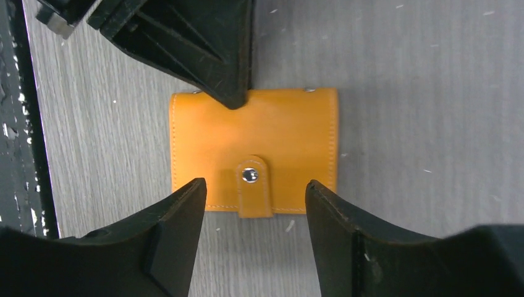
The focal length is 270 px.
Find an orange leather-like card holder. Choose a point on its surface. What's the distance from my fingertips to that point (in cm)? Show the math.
Where the fingertips would meet: pixel (253, 184), depth ≈ 14.9 cm
Orange leather-like card holder: pixel (261, 148), depth ≈ 16.5 cm
Forward = object depth - fingertip depth = 16.5 - 14.9 = 1.6 cm
Right of the fingertips ≈ 0.4 cm
Down from the fingertips ≈ -2.0 cm
Total distance = sqrt(forward^2 + right^2 + down^2) = sqrt(1.6^2 + 0.4^2 + (-2.0)^2) = 2.6 cm
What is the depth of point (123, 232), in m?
0.074
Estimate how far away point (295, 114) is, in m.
0.162
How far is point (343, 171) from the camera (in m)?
0.180
